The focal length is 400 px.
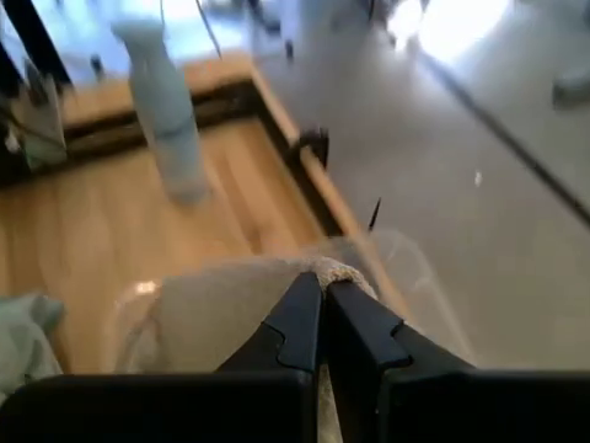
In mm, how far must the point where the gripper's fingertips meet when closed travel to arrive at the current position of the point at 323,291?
12

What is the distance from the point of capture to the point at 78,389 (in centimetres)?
3.4

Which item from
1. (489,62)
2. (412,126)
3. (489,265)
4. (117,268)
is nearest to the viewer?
(117,268)

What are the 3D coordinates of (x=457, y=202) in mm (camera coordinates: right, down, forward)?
(684, -80, 1693)

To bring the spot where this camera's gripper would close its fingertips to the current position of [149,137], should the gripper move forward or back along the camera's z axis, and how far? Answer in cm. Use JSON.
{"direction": "forward", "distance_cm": 34.1}

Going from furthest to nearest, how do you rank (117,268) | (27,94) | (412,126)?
(412,126), (27,94), (117,268)

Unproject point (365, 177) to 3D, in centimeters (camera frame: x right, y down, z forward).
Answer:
(30.8, -19.0, 175.6)

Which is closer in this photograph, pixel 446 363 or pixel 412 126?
pixel 446 363

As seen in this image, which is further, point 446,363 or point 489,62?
point 489,62

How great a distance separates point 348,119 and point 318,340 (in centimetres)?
198.6

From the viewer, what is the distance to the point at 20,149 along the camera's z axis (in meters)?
0.53

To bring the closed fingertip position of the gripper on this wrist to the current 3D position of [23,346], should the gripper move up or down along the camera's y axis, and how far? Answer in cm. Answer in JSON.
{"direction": "down", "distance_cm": 10.3}

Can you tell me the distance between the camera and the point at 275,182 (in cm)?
57.0

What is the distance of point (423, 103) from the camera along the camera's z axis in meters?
2.06

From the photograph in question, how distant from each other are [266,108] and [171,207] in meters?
0.22

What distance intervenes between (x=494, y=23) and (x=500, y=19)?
7.9cm

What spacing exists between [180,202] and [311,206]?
17.9 centimetres

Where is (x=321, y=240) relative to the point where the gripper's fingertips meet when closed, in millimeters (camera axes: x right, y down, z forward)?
(25, 6, 406)

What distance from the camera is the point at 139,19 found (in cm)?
35.8

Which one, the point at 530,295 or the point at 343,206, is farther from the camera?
the point at 530,295

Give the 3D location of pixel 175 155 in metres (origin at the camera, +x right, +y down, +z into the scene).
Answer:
(-0.140, -0.076, 0.463)

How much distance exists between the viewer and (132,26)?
13.79 inches

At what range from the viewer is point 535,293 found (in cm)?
145.8

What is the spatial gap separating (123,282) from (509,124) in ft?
6.73

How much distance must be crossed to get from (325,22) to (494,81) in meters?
1.06

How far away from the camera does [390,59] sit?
2279 millimetres

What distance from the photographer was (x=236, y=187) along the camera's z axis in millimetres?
564
